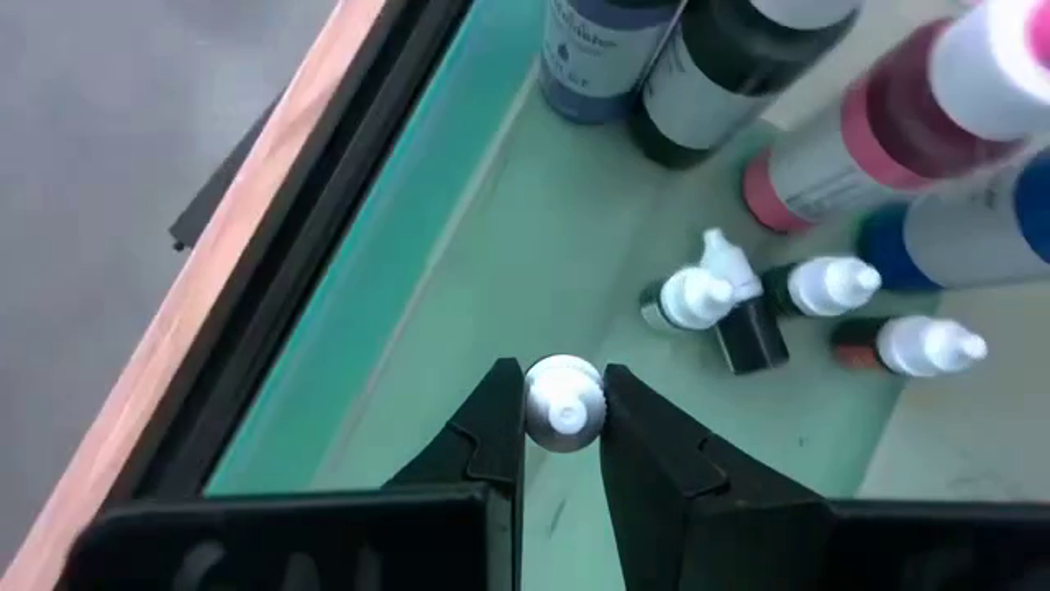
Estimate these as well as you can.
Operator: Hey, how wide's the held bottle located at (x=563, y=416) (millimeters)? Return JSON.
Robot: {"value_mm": 13}
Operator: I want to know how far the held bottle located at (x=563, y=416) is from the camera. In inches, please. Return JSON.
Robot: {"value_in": 3.4}
